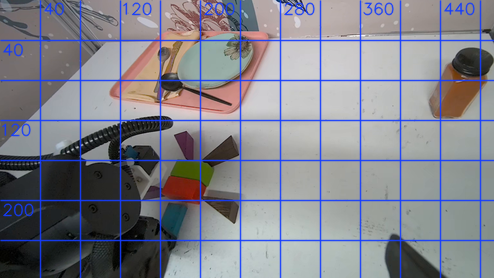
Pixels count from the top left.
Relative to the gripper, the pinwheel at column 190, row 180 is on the left.
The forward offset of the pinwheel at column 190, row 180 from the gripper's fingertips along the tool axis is 8.6 inches.
